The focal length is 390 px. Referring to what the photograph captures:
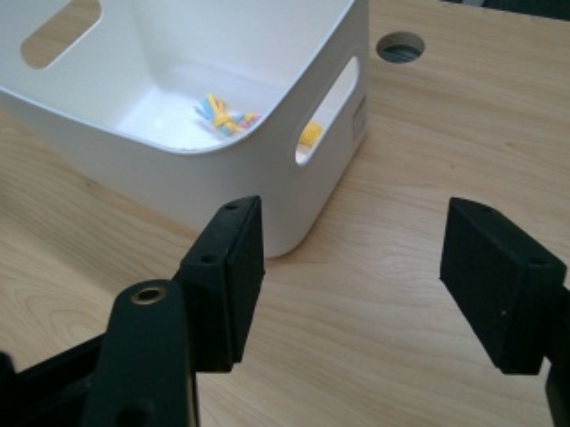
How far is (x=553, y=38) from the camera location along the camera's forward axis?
35.3 centimetres

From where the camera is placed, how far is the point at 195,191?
223 millimetres

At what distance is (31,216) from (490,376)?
16.13 inches

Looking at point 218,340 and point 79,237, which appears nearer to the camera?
point 218,340

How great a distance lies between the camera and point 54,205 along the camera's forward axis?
0.385m

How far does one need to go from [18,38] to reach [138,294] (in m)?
0.337

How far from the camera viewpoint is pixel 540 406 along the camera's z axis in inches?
8.68

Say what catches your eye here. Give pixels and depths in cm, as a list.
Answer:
- bin (166, 150): 18.4 cm

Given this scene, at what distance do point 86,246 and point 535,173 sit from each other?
382 millimetres

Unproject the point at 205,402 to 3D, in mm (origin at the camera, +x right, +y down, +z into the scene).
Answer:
(-53, 128, 267)

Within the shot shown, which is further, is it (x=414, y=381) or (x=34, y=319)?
(x=34, y=319)

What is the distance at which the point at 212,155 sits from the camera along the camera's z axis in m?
0.178

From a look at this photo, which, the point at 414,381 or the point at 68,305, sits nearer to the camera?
the point at 414,381

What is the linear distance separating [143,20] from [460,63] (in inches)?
12.20

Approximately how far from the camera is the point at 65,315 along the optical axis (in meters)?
0.325

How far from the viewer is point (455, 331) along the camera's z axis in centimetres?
25.1

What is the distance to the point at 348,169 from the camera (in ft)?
1.087

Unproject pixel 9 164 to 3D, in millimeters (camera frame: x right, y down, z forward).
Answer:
(-283, -51, 427)
